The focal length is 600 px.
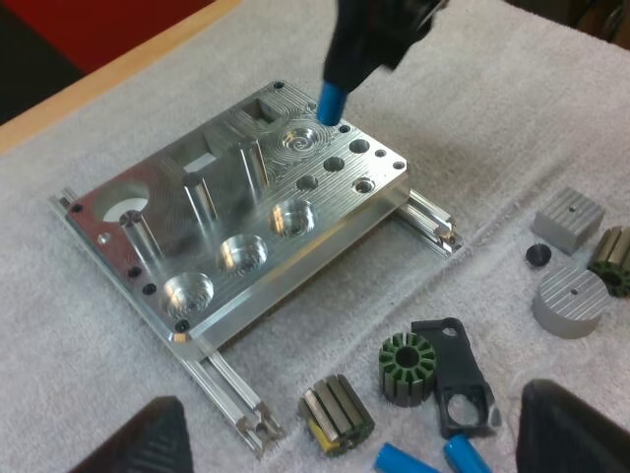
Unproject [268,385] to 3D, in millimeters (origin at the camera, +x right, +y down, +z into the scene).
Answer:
(-45, 106, 460)

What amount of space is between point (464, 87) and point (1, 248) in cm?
49.5

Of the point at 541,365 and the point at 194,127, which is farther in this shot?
the point at 194,127

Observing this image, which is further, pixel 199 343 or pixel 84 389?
pixel 84 389

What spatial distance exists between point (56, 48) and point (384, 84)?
0.63 meters

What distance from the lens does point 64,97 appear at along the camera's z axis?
711 millimetres

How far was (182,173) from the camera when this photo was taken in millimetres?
529

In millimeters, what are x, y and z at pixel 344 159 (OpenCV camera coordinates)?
(15, -77, 521)

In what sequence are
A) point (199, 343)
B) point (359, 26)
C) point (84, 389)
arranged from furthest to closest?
1. point (84, 389)
2. point (199, 343)
3. point (359, 26)

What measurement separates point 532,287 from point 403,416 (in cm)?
15.5

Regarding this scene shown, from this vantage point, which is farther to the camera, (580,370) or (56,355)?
(56,355)

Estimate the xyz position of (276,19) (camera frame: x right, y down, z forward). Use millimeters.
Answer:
(-65, -290, 767)

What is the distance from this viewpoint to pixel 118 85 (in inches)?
28.14

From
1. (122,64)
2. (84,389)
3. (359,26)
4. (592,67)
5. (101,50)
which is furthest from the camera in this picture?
(101,50)

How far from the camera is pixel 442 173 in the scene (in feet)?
1.90

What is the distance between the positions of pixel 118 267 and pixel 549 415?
0.43 metres

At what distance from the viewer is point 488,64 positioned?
672mm

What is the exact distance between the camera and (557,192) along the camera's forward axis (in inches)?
21.71

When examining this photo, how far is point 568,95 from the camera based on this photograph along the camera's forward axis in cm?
63.0

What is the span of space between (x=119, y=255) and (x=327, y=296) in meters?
0.17

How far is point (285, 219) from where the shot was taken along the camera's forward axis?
48.9 centimetres

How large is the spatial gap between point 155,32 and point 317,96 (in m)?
0.59

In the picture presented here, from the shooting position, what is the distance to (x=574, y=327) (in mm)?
449
